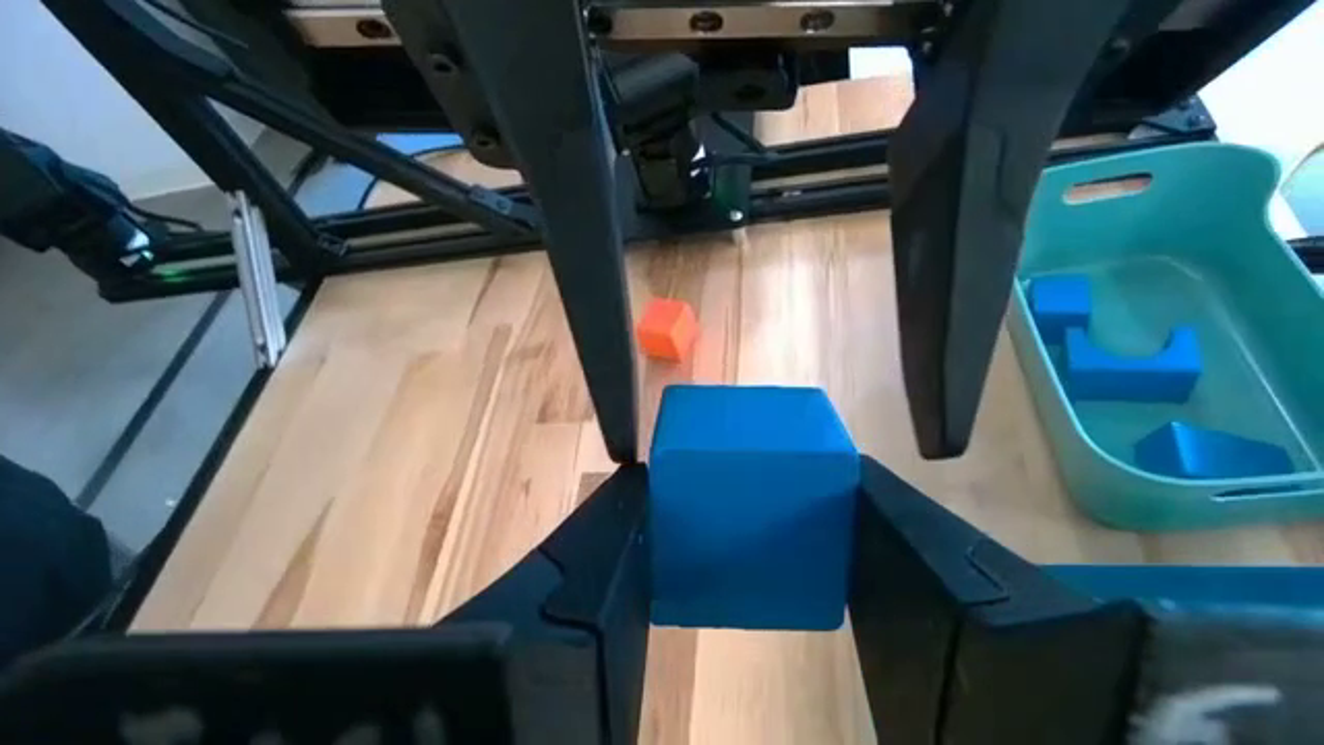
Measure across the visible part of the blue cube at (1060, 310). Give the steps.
Real size ≈ 3.7 cm
Opposite edges: (1057, 275), (1063, 337)
Apparent size = sqrt((1063 - 1057)^2 + (337 - 275)^2) = 62 px
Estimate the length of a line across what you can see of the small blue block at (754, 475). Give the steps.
Real size ≈ 3.9 cm
Opposite edges: (751, 628), (756, 388)
Apparent size = sqrt((756 - 751)^2 + (628 - 388)^2) = 240 px
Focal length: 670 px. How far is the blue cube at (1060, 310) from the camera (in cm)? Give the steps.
Distance = focal length * real size / apparent size = 670 * 3.7 / 62 = 40.0 cm
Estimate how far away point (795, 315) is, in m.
0.47
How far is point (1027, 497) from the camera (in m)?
0.36
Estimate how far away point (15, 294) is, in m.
2.21
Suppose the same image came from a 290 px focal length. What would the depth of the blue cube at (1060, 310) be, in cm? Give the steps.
Distance = focal length * real size / apparent size = 290 * 3.7 / 62 = 17.3 cm
